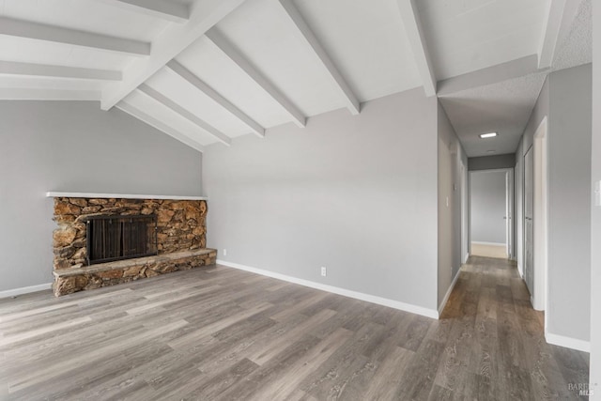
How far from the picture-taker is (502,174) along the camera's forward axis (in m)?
7.71

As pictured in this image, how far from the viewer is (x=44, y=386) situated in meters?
1.77

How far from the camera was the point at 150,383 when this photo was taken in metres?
1.79

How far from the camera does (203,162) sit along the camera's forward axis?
18.7 ft

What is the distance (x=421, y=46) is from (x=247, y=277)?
3868 millimetres

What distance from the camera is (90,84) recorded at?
379 centimetres

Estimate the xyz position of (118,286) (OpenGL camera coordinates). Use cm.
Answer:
(-277, -132, -389)

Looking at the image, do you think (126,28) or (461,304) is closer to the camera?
(126,28)

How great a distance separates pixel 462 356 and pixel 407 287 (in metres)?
0.93

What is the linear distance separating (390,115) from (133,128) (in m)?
4.48

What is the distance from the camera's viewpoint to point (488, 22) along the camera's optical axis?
2.04 m

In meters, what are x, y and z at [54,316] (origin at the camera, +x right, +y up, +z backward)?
(-2.75, -1.29, -2.86)

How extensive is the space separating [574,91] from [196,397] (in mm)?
3846

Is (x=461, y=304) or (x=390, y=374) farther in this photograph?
(x=461, y=304)

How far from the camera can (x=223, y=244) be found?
5.21 meters

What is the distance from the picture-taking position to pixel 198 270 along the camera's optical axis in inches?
188

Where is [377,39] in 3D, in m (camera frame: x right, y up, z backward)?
(0.71, 1.49, -2.37)

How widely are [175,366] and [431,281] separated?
259 centimetres

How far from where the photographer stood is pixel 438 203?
2826 mm

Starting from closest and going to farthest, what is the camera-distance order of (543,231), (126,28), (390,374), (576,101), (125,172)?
1. (390,374)
2. (576,101)
3. (126,28)
4. (543,231)
5. (125,172)

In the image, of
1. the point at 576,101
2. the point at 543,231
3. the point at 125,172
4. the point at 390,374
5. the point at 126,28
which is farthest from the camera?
the point at 125,172

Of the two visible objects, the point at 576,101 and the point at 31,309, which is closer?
the point at 576,101

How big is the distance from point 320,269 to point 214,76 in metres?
2.97
